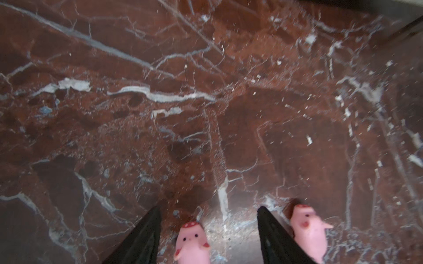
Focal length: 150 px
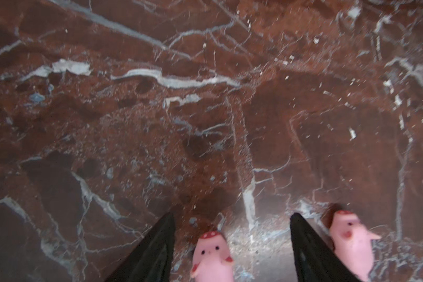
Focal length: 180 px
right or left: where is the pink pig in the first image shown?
right
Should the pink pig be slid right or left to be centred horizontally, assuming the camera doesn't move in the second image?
left
